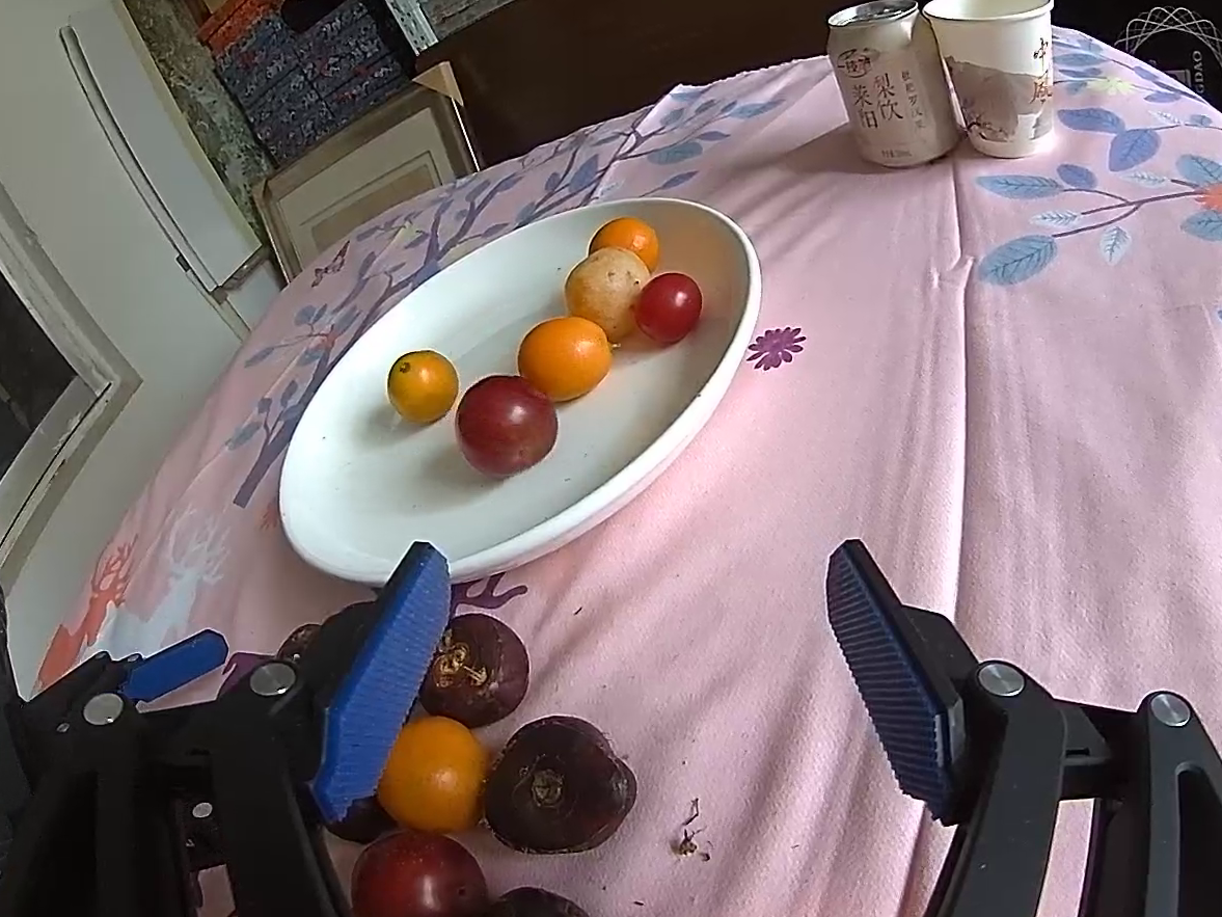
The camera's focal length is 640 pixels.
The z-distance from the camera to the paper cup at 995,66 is 10 in.
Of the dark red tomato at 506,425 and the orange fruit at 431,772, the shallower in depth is the orange fruit.
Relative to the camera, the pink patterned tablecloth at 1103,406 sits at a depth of 7 in.
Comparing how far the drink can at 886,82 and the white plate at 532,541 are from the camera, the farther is the drink can.
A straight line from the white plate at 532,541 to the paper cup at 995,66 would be 12 in long.
